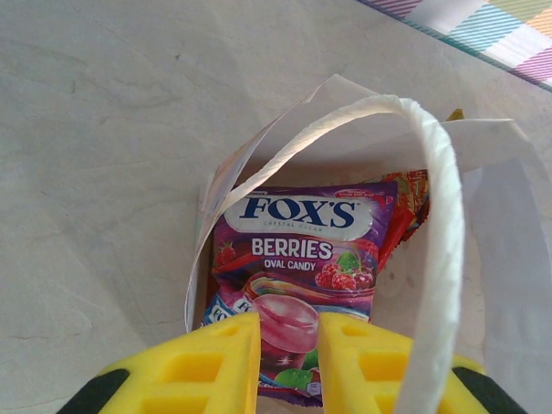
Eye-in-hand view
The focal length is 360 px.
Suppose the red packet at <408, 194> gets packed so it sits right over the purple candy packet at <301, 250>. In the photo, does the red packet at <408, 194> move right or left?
left
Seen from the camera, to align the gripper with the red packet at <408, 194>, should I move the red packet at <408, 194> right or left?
left
